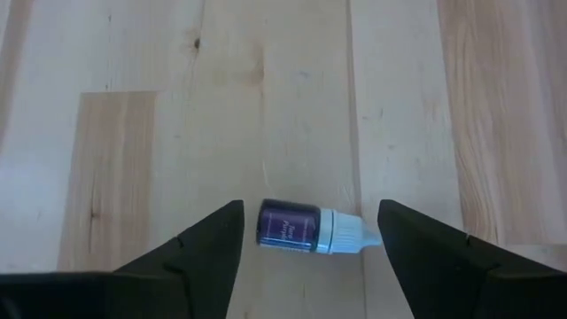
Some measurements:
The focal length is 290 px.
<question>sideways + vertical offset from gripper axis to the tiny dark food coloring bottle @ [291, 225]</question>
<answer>Left by 0.008 metres / down by 0.006 metres</answer>
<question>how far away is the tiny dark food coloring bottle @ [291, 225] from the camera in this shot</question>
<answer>0.110 metres</answer>
